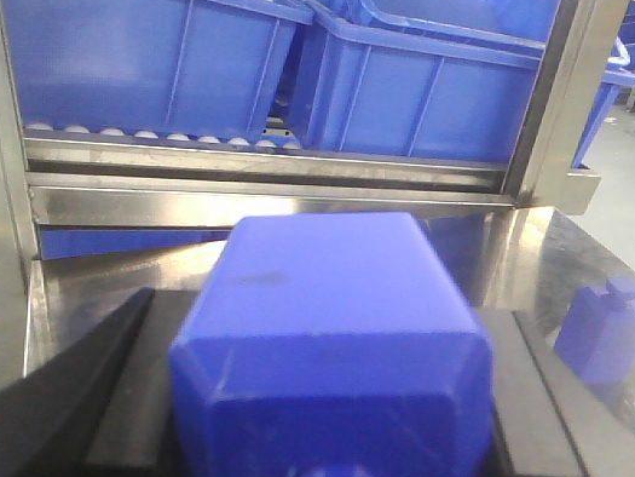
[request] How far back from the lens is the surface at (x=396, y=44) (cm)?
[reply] 65.2 centimeters
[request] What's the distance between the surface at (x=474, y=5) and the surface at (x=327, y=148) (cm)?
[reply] 50.9 centimeters
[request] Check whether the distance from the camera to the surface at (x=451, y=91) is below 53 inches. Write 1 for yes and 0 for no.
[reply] 1
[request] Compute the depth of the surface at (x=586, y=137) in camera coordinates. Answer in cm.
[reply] 84.6 centimeters
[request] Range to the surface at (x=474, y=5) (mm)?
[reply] 1029 millimeters
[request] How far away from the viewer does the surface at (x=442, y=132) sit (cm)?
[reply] 75.8 centimeters
